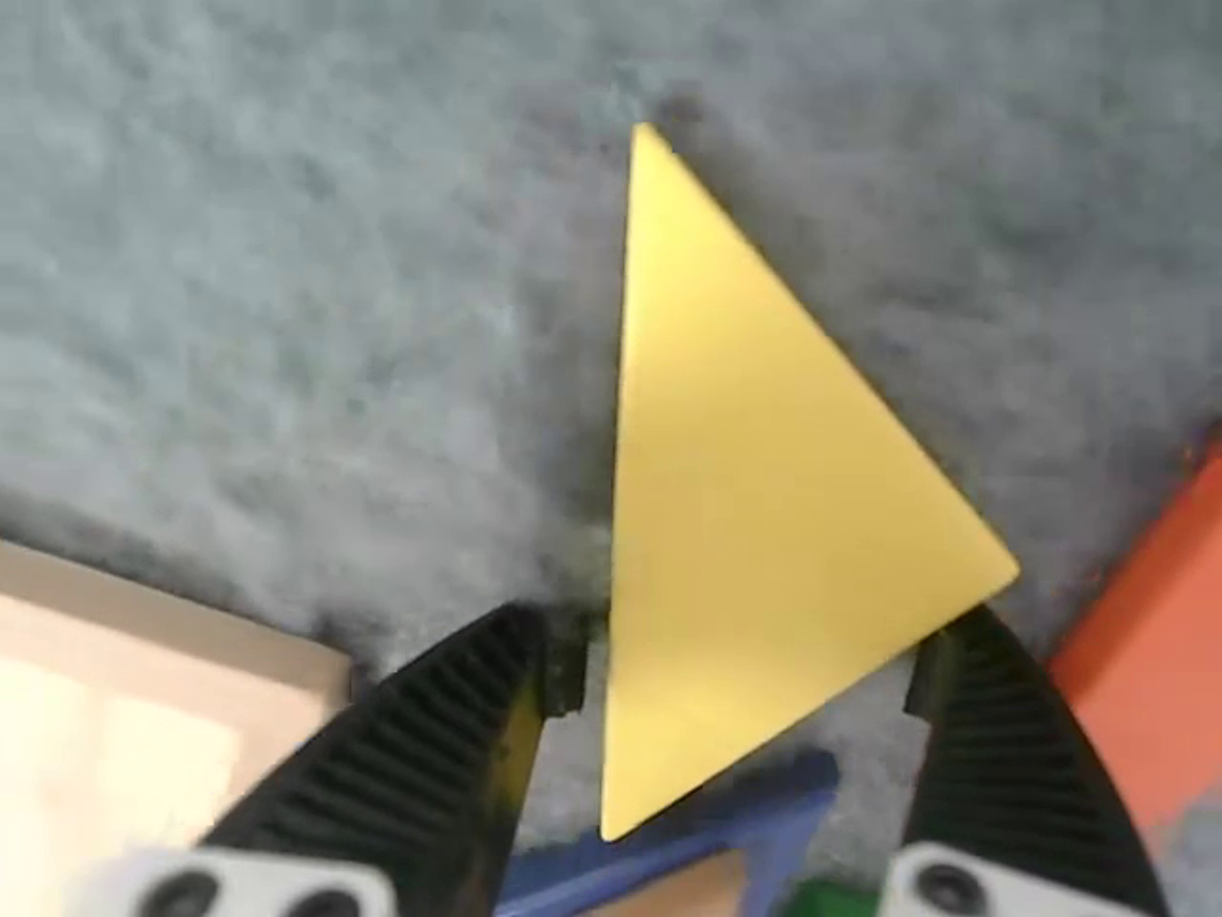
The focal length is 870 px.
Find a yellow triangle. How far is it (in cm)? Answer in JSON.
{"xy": [795, 543], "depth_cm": 10.2}
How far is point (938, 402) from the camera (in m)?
0.10
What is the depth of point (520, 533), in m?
0.11
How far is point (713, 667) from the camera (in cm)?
11.1
